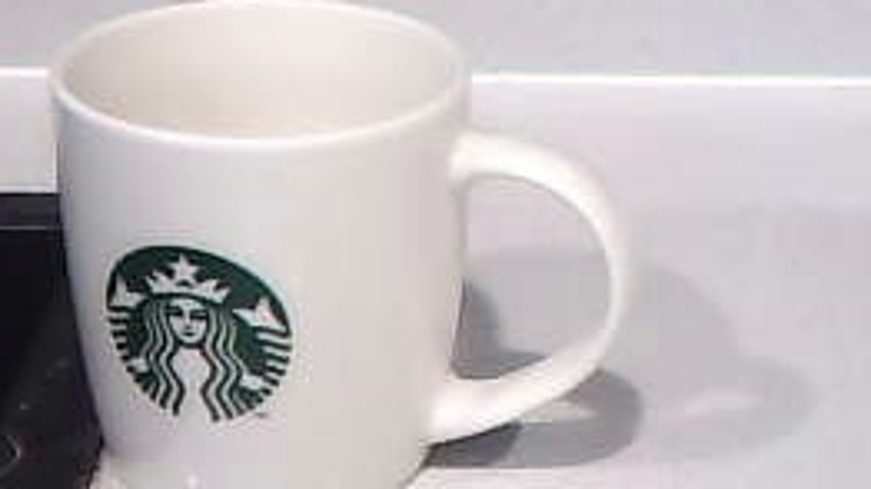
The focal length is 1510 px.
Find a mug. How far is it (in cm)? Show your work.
Position in the image: (264, 264)
Opposite edges: (75, 293), (610, 204)
Size in the image = sqrt((610 - 75)^2 + (293 - 204)^2) = 542 px
Actual size ≈ 11.0 cm
Depth = focal length * actual size / size in the image = 1510 * 11.0 / 542 = 30.6 cm
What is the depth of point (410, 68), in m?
0.34
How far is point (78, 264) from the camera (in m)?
0.31
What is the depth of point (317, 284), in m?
0.29
